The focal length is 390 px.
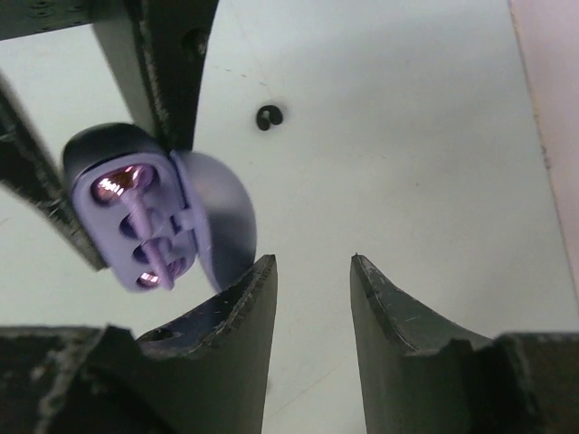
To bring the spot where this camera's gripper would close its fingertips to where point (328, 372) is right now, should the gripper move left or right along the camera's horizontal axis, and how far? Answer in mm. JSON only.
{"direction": "right", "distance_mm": 33}

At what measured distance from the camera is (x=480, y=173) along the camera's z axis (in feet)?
1.646

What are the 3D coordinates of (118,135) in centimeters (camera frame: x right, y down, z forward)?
(-4.6, -2.2, 10.7)

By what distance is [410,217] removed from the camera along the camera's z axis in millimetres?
452

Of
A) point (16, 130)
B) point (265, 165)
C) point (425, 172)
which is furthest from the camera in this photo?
point (425, 172)

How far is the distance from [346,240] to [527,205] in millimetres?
316

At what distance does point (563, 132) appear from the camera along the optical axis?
0.538 m

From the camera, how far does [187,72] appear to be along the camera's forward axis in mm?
102

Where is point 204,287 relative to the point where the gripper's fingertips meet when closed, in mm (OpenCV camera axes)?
(-86, 46, 207)

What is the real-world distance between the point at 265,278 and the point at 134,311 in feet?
0.835

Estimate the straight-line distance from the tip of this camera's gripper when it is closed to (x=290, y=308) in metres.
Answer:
0.253

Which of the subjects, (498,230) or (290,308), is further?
(498,230)

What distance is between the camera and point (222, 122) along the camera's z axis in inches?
14.24

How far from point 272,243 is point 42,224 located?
189mm

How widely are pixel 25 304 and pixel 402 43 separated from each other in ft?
1.471

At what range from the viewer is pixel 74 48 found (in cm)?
31.4

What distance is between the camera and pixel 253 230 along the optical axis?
4.62 inches

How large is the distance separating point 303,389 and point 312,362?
0.093 feet

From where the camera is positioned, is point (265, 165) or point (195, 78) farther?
point (265, 165)

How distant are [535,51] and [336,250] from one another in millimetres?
422

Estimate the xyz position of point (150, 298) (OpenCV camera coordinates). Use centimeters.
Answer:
(-11.7, 7.0, 33.8)

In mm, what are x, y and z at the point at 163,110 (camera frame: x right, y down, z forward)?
(-34, -29, 107)

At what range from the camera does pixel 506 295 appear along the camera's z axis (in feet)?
1.722

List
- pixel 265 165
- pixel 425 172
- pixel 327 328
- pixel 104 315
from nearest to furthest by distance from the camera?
pixel 104 315
pixel 265 165
pixel 327 328
pixel 425 172

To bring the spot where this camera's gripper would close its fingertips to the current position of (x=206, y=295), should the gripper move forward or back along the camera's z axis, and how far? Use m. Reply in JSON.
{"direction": "forward", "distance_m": 0.208}

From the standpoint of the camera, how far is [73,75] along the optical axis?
314 mm

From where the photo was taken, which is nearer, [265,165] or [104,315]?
[104,315]
